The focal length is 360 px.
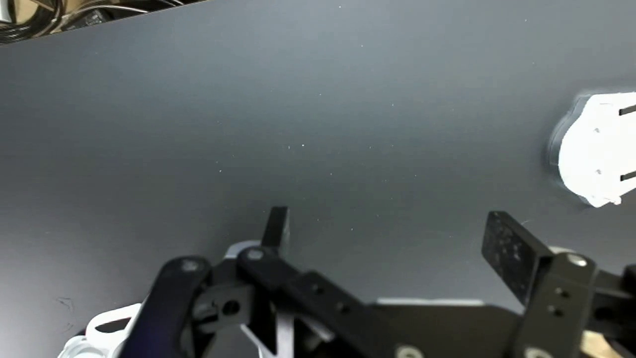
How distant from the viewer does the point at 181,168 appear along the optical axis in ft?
1.621

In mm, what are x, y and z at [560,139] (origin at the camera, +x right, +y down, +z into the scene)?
(390, -67, 592)

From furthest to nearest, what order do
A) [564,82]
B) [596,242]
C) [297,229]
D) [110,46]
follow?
[596,242] → [564,82] → [297,229] → [110,46]

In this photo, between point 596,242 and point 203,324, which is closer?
point 203,324

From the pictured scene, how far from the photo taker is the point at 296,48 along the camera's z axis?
49.1cm

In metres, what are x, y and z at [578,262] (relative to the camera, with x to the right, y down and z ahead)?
(0.081, 0.025, 0.114)

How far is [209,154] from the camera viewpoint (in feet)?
1.633

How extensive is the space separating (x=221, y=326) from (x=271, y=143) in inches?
16.20

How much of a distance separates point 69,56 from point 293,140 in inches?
11.47

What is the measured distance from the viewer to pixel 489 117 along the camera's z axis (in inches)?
22.40

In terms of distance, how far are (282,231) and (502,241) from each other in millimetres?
87

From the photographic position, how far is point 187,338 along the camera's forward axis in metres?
0.084

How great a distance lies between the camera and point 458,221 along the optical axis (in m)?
0.598

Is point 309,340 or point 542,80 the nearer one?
point 309,340

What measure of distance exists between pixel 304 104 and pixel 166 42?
0.191 m

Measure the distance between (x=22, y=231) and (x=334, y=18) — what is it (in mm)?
496

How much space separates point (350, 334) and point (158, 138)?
0.469 meters

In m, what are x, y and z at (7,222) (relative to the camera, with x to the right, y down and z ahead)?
(-0.400, 0.052, 0.466)

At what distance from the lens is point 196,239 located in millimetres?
520

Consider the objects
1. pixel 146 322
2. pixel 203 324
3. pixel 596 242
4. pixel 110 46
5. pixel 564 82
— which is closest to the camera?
pixel 146 322

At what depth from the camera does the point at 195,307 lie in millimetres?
94

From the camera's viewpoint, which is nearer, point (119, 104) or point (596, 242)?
point (119, 104)

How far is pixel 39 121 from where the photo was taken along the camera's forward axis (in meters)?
0.449
